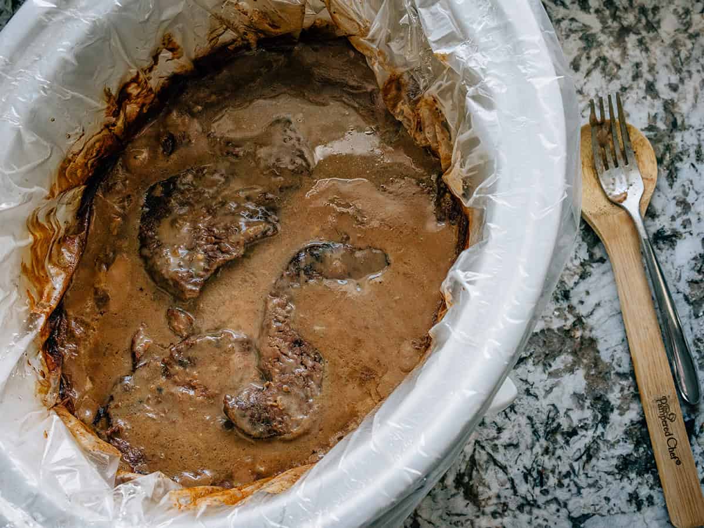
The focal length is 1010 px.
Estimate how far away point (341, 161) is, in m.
0.578
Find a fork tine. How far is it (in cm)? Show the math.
Location: (595, 138)
Edges: (591, 99), (599, 173)
Span in the image = sqrt((599 - 591)**2 + (173 - 99)**2) = 74 px
True span ~ 4.4 cm
Distance = focal length * true span / span in the image = 1010 * 4.4 / 74 = 60.1 cm
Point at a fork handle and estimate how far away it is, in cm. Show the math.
Location: (669, 323)
Edges: (638, 215), (694, 403)
Span in the image = sqrt((694 - 638)**2 + (403 - 215)**2) = 196 px
True span ~ 11.7 cm
Distance = focal length * true span / span in the image = 1010 * 11.7 / 196 = 60.3 cm
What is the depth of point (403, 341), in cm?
55.4
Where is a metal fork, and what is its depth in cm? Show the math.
Location: (629, 199)
Edges: (599, 98), (694, 402)
Span in the image = sqrt((694 - 599)**2 + (402 - 98)**2) = 318 px
True span ~ 19.0 cm
Distance = focal length * true span / span in the image = 1010 * 19.0 / 318 = 60.3 cm
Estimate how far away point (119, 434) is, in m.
0.559
